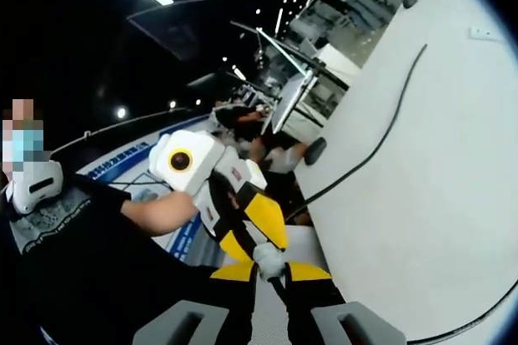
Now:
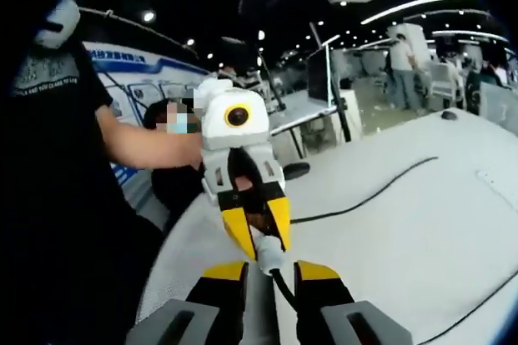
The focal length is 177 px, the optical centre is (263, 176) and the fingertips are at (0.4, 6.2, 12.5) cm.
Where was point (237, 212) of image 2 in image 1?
[229, 237]
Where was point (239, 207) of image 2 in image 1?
[229, 231]
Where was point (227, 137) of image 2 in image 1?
[192, 178]
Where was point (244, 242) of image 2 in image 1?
[242, 258]
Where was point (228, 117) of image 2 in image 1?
[174, 167]
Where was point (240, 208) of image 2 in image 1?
[230, 232]
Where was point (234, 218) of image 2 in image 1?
[229, 243]
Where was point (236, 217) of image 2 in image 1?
[229, 242]
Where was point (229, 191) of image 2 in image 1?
[219, 221]
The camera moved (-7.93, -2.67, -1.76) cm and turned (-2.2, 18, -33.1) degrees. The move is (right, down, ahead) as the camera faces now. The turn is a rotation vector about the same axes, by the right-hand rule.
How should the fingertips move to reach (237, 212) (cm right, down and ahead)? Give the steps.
In image 1: (229, 237)
Lens distortion: small
Corrected for the turn = (229, 237) rotated by (2.2, -18, 33.1) degrees = (138, 189)
Shift in x = 138 − 237 = -99 px
Pixels from centre = 138 − 263 = -125 px
Depth = (focal length × move right − pixels from centre × move ahead) / shift = (177 × (-7.93) − (-125) × (-1.76)) / (-99) = (-1403.61 − 220) / (-99) = -1623.61 / (-99) = 16.4 cm
Right of the camera = (x − centre x) × depth / focal length = (237 − 263) × 16.4 / 177 = -2.4 cm
Down from the camera = (y − centre y) × depth / focal length = (212 − 176) × 16.4 / 177 = 3.3 cm
Offset = (right, down, depth) − fingertips = (-2.4, 3.3, 16.4) − (0.4, 6.2, 12.5) = (-2.8, -2.9, 3.9) cm
If I closed now, would that point be between the fingertips? no
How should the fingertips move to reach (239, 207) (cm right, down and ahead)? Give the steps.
In image 1: (229, 231)
Lens distortion: small
Corrected for the turn = (229, 231) rotated by (2.2, -18, 33.1) degrees = (142, 183)
Shift in x = 142 − 239 = -97 px
Pixels from centre = 142 − 263 = -121 px
Depth = (focal length × move right − pixels from centre × move ahead) / shift = (177 × (-7.93) − (-121) × (-1.76)) / (-97) = (-1403.61 − 212.96) / (-97) = -1616.57 / (-97) = 16.7 cm
Right of the camera = (x − centre x) × depth / focal length = (239 − 263) × 16.7 / 177 = -2.3 cm
Down from the camera = (y − centre y) × depth / focal length = (207 − 176) × 16.7 / 177 = 2.9 cm
Offset = (right, down, depth) − fingertips = (-2.3, 2.9, 16.7) − (0.4, 6.2, 12.5) = (-2.7, -3.3, 4.2) cm
If I closed now, would that point be between the fingertips? no
